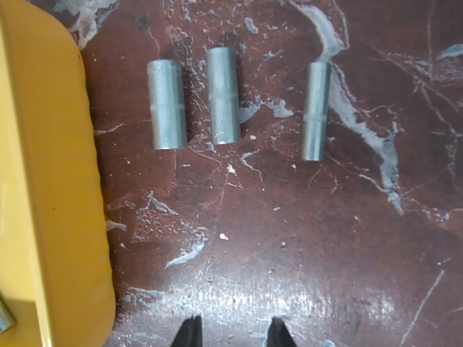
If the robot visits the thin socket at x=222, y=68 first and then the slim silver steel socket at x=314, y=126, which way does it travel between them, right or left?
a. left
b. right
b

If a laser pointer's dot moved from the slim silver steel socket at x=314, y=126 to the thin socket at x=222, y=68 on a screen displaying this picture, would it travel left or right?
a. left
b. right
a

